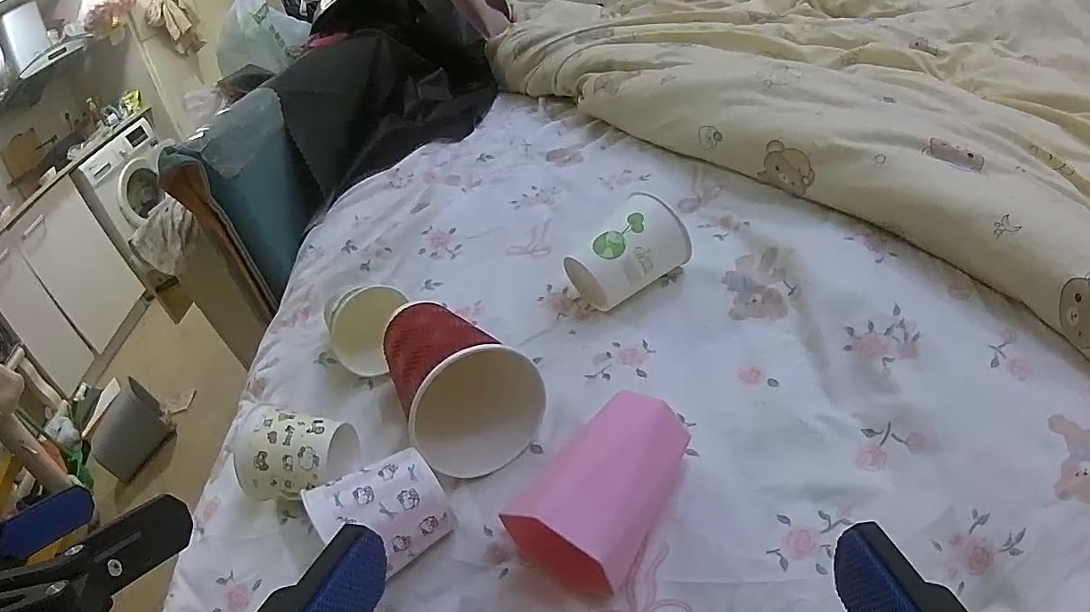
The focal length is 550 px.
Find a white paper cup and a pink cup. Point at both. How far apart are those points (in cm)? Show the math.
White paper cup: pixel (643, 240), depth ≈ 39.7 cm
Pink cup: pixel (584, 518), depth ≈ 24.0 cm
Offset in the image plane ≈ 16.7 cm
Depth offset = 39.7 - 24.0 = 15.7 cm
Straight-line distance = √(offset in the image plane² + depth offset²) = √(16.7² + 15.7²) = 22.9 cm
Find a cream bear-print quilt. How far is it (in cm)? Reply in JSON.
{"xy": [1044, 140], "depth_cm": 36.8}
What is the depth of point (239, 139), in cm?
47.3
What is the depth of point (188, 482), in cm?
107.4
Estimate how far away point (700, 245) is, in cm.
46.1
